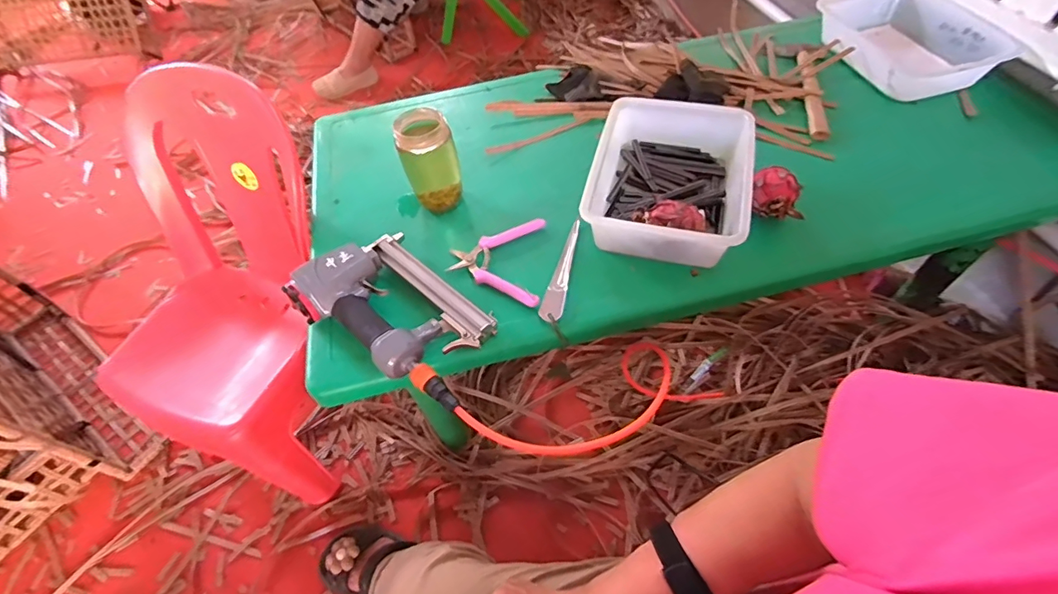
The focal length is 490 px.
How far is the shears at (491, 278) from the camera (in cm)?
67.9
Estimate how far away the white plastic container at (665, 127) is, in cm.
71.3
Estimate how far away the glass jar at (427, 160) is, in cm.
69.6
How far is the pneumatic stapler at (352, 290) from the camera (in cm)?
59.9
